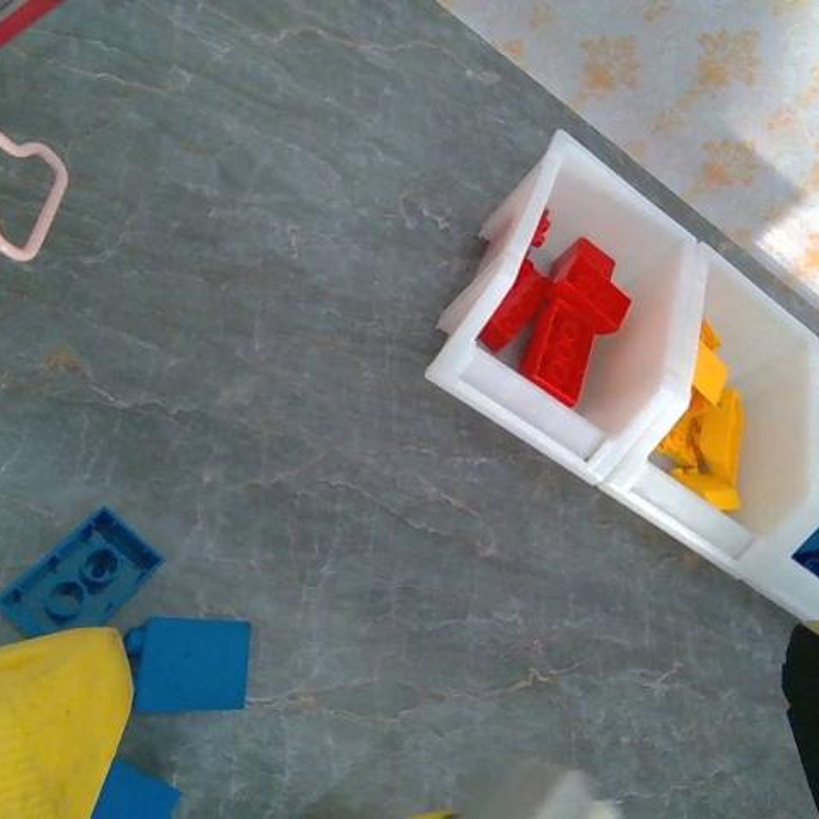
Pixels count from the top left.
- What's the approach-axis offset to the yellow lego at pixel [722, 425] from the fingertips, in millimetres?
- approx. 332mm
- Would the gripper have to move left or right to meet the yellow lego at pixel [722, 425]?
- right
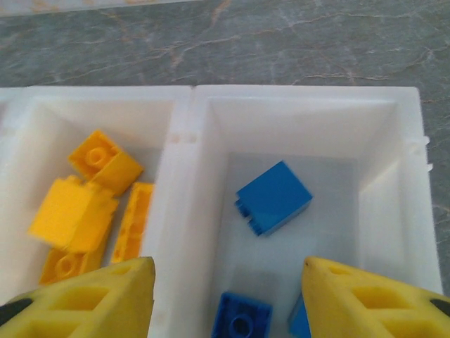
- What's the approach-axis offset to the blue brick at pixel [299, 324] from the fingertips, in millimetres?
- approx. 28mm
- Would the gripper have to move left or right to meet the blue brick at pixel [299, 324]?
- right
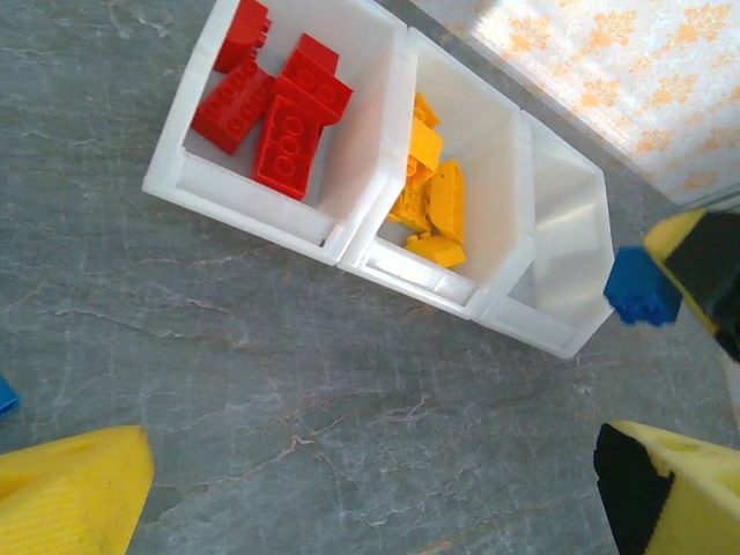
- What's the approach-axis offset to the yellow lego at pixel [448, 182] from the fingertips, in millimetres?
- approx. 291mm
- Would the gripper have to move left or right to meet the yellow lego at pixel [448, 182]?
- right
